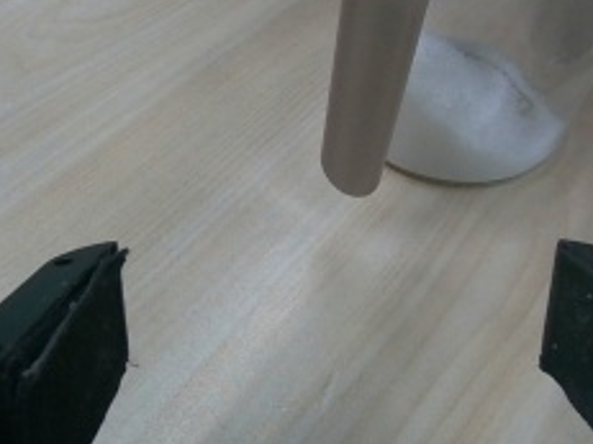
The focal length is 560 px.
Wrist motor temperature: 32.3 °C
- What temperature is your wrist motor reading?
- My wrist motor is reading 32.3 °C.
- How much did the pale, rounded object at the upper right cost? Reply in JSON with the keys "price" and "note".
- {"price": null, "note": "I can't tell the price from the photo."}
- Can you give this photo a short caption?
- Open gripper above a wooden surface
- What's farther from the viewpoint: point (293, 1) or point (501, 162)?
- My answer is point (293, 1).
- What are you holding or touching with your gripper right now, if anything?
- My gripper is open and doesn't appear to be holding anything.
